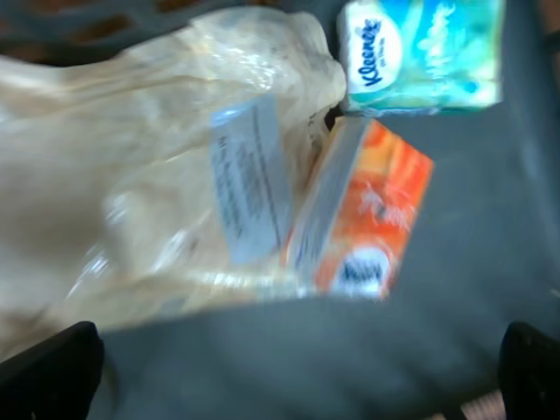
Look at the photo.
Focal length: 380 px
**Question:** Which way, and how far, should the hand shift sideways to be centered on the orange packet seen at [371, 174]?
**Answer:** Probably 0.039 metres to the right.

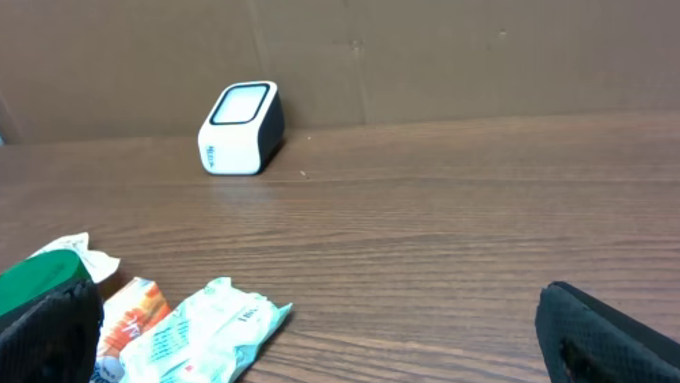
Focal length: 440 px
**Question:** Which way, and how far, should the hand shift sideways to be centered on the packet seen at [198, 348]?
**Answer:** Probably 0.090 metres to the left.

